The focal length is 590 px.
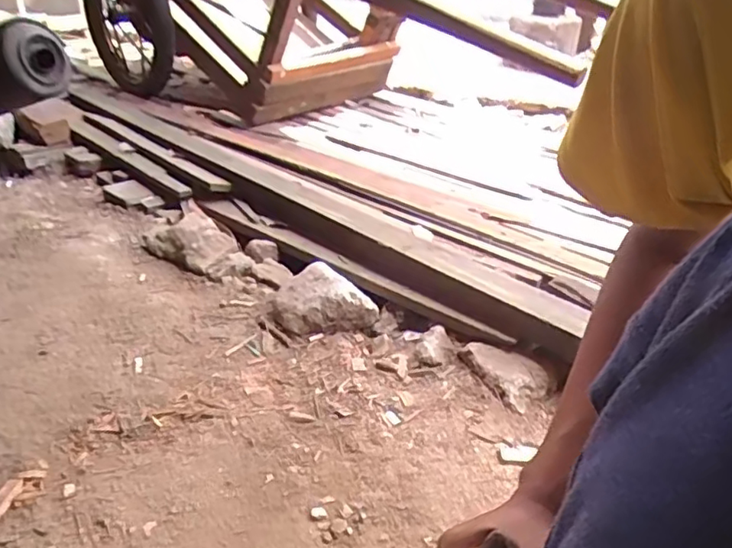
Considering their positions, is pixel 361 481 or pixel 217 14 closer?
pixel 361 481

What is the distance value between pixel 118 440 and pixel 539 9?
2.319m

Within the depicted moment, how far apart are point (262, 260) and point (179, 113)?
2.680ft

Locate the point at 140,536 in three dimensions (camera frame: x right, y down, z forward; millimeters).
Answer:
(-260, 302, 680)

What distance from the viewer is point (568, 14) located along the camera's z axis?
8.187 ft

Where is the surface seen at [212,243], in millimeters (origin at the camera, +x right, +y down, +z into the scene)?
(-307, -61, 1186)

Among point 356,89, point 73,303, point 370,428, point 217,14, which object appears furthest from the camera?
point 356,89

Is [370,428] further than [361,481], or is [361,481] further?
[370,428]

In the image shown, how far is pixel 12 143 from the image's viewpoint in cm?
158.6

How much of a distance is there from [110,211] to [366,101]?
986 mm

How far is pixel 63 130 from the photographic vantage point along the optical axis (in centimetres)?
162.1

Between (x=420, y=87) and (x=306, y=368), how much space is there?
1.503 metres

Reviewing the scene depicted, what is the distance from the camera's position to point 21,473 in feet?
2.474

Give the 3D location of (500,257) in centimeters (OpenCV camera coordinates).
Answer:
(25.2, -3.1, 111.2)

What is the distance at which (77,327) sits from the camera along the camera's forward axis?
98.6 centimetres

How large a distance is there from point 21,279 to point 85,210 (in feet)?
0.955

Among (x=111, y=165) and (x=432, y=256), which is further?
(x=111, y=165)

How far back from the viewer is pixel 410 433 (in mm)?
805

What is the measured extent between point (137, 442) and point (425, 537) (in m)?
0.403

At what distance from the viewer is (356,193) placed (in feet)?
4.449

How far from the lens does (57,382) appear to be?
877 mm

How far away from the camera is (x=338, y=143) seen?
66.74 inches

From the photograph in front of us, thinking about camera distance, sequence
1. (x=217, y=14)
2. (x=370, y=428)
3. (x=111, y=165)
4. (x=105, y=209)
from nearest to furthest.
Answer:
(x=370, y=428) → (x=105, y=209) → (x=111, y=165) → (x=217, y=14)
